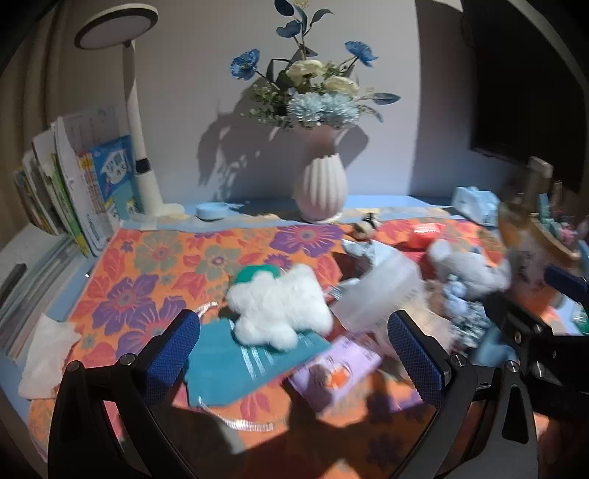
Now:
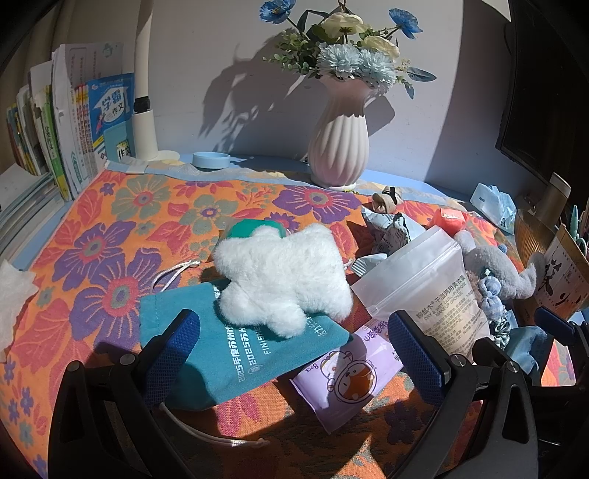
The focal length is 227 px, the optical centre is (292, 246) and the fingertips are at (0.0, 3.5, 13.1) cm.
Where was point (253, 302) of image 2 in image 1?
[257, 328]
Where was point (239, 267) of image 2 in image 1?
[245, 305]
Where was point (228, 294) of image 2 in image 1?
[240, 324]
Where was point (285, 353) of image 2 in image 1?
[284, 361]
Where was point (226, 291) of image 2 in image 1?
[238, 323]
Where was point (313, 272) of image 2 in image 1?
[298, 302]
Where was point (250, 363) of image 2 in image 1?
[260, 370]
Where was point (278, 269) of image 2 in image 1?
[272, 303]
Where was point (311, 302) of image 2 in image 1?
[299, 324]
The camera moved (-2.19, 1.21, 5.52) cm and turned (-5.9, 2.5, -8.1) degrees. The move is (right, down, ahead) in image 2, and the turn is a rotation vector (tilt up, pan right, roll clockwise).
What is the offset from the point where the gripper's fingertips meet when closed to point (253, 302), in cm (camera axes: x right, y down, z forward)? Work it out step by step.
In image 1: (257, 328)
Lens distortion: too large to triangulate
Estimated depth ~ 13.0 cm
Right of the camera = (x - centre x) * depth / focal length = (253 - 292) * 13.0 / 227 = -2.2 cm
Down from the camera = (y - centre y) * depth / focal length = (302 - 246) * 13.0 / 227 = 3.2 cm
Offset = (right, down, depth) - fingertips = (-2.2, 3.2, 13.0) - (0.0, 3.5, 13.1) = (-2.2, -0.3, -0.1) cm
Between the fingers? maybe
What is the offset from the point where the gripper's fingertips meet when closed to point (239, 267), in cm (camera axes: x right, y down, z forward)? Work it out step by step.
In image 1: (245, 305)
Lens distortion: too large to triangulate
Estimated depth ~ 13.8 cm
Right of the camera = (x - centre x) * depth / focal length = (239 - 292) * 13.8 / 227 = -3.2 cm
Down from the camera = (y - centre y) * depth / focal length = (267 - 246) * 13.8 / 227 = 1.3 cm
Offset = (right, down, depth) - fingertips = (-3.2, 1.3, 13.8) - (0.0, 3.5, 13.1) = (-3.2, -2.2, 0.7) cm
Between the fingers? no
